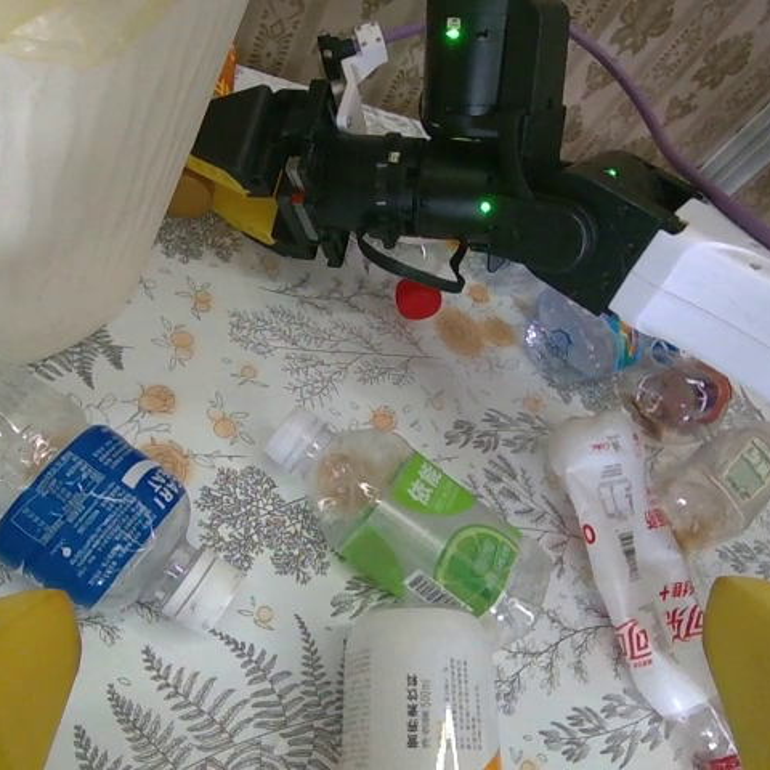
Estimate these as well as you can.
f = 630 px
[request] Determine if the pale yellow bin seen at x=16, y=177 is positioned left of the end effector.
[reply] Yes
[request] How far ahead along the tool axis is the pale yellow bin seen at x=16, y=177 from the TCP? In cm, please. Leave out the unit.
[reply] 14.6
[request] How far above or below the gripper's pointing line does the pale yellow bin seen at x=16, y=177 sit in the in-hand camera? In cm, please.
[reply] 4.4 up
